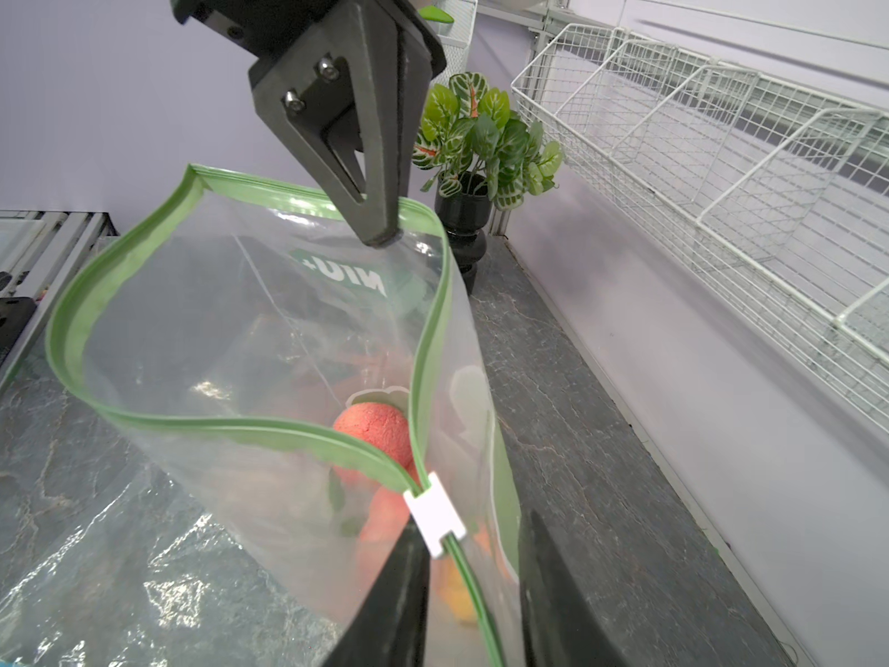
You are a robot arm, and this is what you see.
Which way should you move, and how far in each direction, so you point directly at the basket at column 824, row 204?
31.3 centimeters right / 2.8 centimeters up.

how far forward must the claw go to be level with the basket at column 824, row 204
28.2 centimeters.

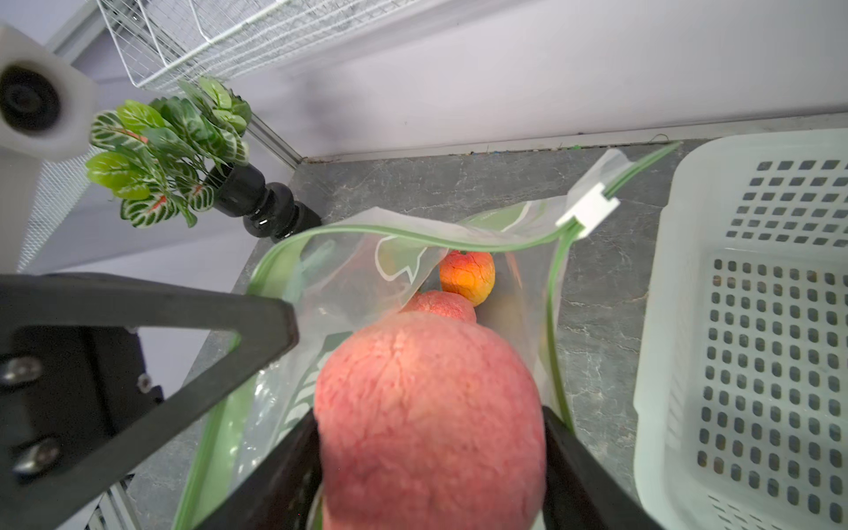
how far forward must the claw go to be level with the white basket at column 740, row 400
10.4 centimeters.

